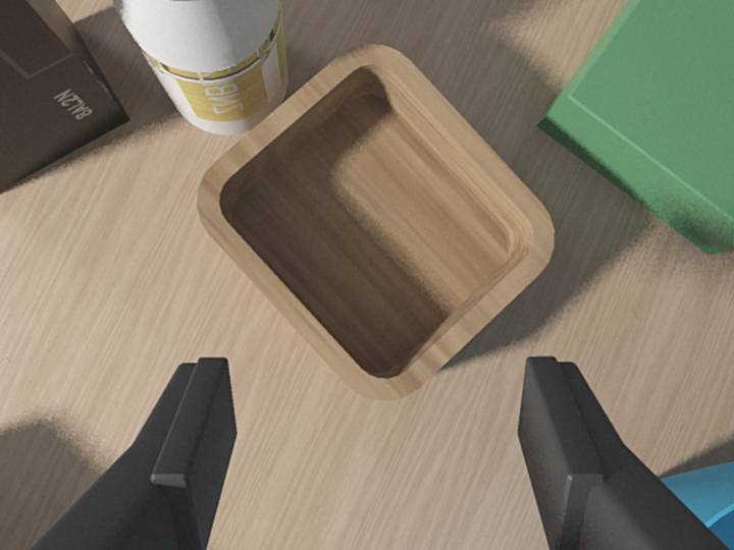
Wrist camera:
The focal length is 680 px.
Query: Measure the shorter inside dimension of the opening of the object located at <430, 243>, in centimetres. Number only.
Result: 7
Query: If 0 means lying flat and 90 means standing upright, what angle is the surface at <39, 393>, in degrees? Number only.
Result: 0
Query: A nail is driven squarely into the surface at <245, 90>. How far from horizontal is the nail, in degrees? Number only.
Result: 0
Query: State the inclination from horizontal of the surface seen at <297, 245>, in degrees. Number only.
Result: 0
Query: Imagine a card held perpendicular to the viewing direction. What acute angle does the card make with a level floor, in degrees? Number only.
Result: 6
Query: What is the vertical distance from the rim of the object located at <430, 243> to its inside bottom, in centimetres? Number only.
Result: 3
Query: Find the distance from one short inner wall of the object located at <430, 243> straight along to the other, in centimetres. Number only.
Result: 8
